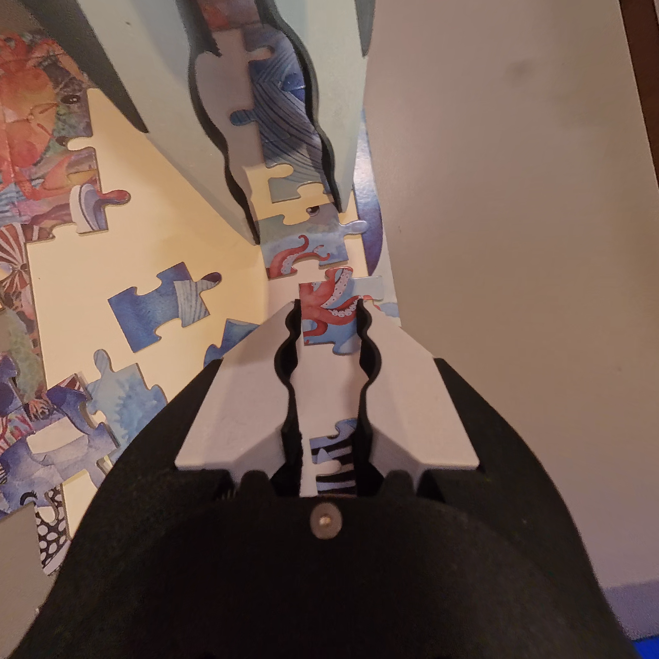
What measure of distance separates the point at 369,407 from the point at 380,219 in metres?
0.119

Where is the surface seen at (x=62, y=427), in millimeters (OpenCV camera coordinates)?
(-147, 54, 153)

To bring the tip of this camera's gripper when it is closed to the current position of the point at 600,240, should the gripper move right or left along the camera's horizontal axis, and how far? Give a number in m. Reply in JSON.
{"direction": "right", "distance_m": 0.155}

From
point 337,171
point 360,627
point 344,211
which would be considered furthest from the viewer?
point 344,211

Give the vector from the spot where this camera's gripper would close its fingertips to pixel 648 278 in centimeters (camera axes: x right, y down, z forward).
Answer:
(18.1, -1.4, 0.5)

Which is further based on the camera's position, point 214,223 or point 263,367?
point 214,223

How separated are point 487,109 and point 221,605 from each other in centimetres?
23.1

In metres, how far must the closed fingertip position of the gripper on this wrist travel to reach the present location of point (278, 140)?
0.098

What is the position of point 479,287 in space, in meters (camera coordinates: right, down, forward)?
(0.085, -0.024, 0.157)

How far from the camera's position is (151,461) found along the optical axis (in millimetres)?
62

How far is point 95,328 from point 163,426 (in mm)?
126

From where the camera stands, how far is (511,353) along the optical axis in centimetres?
15.7

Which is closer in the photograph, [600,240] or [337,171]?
[337,171]

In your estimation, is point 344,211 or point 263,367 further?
point 344,211

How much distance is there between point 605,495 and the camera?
0.155 metres

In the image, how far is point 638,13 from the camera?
16.1cm

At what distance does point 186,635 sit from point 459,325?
0.518 ft

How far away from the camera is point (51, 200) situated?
156mm

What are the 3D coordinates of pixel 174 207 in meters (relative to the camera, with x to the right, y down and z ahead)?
(-0.088, -0.070, 0.157)

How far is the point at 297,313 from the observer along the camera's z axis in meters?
0.123

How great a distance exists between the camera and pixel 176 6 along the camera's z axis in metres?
0.079

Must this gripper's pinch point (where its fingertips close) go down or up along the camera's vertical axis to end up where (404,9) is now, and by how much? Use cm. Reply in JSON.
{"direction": "up", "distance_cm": 17.0}

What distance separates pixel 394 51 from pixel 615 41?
0.128 metres

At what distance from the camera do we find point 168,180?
15.7cm

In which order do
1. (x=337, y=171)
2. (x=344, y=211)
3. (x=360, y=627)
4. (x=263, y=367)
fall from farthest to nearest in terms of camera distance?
(x=344, y=211), (x=337, y=171), (x=263, y=367), (x=360, y=627)

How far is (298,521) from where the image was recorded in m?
0.049

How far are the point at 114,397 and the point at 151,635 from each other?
150 millimetres
